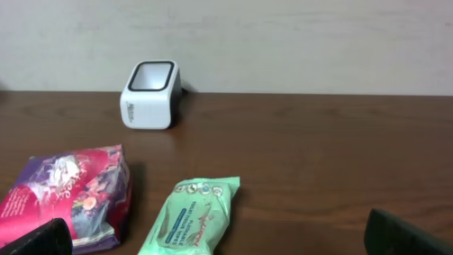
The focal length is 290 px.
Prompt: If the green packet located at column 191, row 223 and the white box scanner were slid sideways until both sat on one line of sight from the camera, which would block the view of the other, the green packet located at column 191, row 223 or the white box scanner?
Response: the green packet

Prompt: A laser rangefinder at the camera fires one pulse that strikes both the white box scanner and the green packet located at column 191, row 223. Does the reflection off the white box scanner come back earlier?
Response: no

